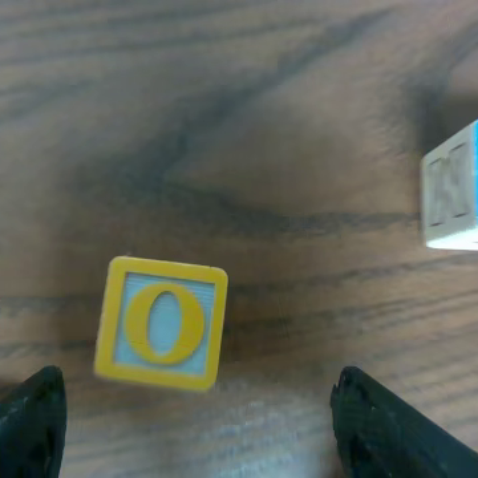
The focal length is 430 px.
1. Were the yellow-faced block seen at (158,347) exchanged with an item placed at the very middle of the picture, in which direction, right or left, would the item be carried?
Left.
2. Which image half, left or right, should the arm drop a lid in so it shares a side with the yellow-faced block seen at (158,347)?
Left.
